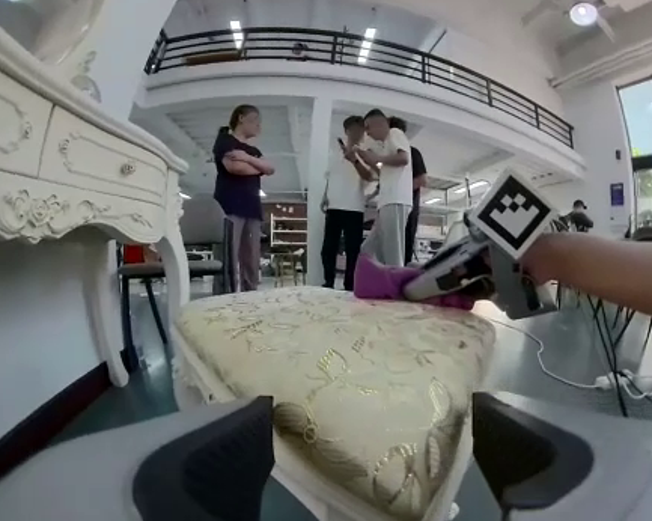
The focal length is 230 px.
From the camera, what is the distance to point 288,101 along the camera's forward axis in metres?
2.743

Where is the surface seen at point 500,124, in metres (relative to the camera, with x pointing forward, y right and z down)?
(2.754, 2.663, -2.334)

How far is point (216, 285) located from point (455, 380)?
1.553 meters

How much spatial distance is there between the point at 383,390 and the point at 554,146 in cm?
555.2

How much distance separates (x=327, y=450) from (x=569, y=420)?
0.093 meters

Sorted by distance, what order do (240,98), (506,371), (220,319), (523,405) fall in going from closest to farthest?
(523,405) → (220,319) → (506,371) → (240,98)

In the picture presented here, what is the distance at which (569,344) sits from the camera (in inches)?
33.54

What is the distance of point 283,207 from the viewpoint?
17.244 feet

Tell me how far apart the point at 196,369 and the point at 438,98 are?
3.827m

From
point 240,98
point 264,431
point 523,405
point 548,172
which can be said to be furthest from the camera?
point 548,172

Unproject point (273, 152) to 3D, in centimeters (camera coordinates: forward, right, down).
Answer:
(456.7, -111.5, -218.7)

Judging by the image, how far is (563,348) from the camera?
2.680ft

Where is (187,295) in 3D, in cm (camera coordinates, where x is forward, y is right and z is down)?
(71.4, -45.7, 10.5)

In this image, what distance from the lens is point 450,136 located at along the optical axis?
3.263 meters

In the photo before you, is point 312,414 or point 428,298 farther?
point 428,298

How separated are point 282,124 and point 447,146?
2922mm

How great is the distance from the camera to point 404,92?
267.1cm

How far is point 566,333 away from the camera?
100.2 cm

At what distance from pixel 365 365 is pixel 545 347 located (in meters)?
1.531

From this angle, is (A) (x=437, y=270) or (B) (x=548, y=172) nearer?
(A) (x=437, y=270)

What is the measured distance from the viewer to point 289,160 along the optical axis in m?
4.774

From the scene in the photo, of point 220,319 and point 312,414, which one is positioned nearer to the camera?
point 312,414

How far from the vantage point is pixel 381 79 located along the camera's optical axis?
2.596 meters
